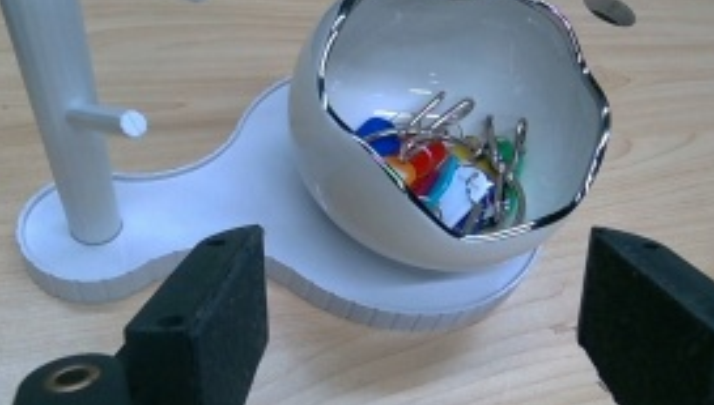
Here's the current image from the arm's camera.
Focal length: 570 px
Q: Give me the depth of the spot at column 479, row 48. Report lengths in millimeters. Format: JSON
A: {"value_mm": 286}
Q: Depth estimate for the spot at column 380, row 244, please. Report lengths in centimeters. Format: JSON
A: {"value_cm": 22.2}
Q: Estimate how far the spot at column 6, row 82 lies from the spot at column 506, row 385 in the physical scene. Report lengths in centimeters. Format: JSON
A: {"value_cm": 28.7}
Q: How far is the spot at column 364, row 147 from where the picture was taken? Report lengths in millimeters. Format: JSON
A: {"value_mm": 195}
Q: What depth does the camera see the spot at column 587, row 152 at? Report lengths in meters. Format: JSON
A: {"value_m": 0.244}
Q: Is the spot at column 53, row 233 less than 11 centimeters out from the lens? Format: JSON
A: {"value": false}
